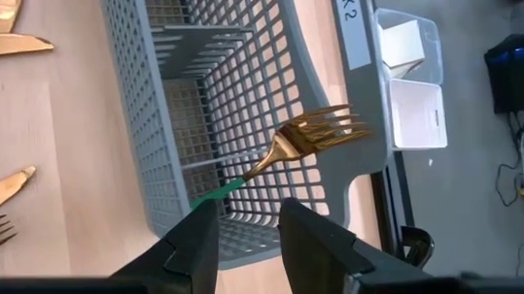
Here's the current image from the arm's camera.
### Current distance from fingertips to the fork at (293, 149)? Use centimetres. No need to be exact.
Approx. 10cm

